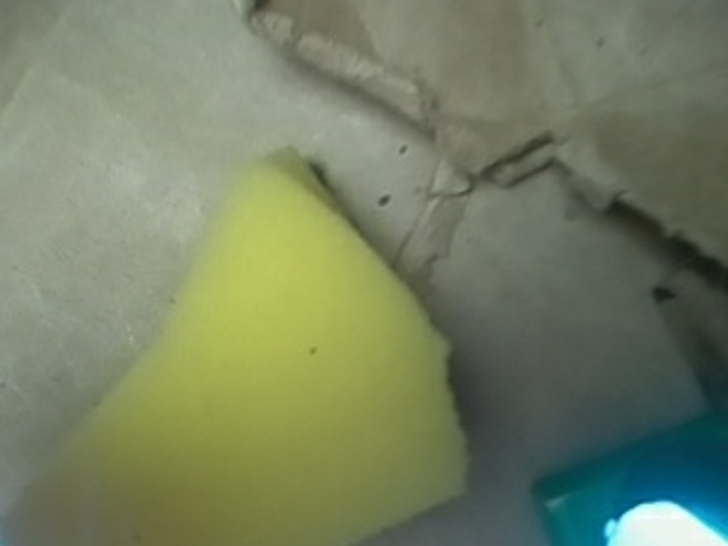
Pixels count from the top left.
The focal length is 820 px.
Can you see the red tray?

No

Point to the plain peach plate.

No plain peach plate in view

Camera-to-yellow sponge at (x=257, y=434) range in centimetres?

Around 9.0 centimetres

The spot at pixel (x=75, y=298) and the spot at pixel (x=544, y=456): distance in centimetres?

Around 7.1 centimetres

